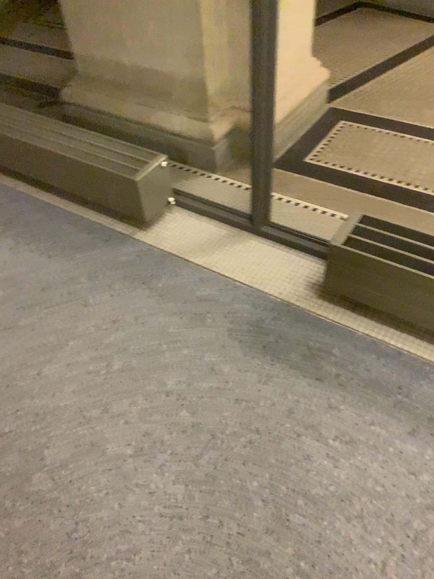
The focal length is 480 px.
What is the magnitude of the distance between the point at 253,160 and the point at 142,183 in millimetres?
450

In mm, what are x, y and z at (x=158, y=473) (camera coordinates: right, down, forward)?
(-161, 527, 1333)

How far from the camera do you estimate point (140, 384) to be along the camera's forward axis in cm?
154

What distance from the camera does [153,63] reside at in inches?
88.3

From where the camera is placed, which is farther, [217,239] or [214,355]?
[217,239]

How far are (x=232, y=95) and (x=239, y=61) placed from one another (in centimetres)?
14

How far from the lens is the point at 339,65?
3.16m

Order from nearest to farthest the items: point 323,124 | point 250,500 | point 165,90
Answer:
point 250,500 < point 165,90 < point 323,124

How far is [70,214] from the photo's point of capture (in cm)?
219

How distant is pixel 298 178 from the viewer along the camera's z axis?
2330 mm

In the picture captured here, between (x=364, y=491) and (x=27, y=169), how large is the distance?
194cm

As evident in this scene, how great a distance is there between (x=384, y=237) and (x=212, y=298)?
2.09ft

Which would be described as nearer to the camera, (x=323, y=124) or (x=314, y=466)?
(x=314, y=466)

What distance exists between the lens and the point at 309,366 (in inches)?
60.8

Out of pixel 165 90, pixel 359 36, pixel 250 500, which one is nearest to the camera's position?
pixel 250 500

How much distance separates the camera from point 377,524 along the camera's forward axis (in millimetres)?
1206

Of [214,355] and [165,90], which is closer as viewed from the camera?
[214,355]

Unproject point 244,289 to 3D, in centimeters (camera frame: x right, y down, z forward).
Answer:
(11, 2, 180)

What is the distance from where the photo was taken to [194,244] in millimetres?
2002

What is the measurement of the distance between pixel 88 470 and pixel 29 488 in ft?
0.54

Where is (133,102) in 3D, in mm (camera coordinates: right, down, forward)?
(-420, -923, 2432)

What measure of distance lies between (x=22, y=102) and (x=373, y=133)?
2.18 meters

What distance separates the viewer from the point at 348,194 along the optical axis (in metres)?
2.20
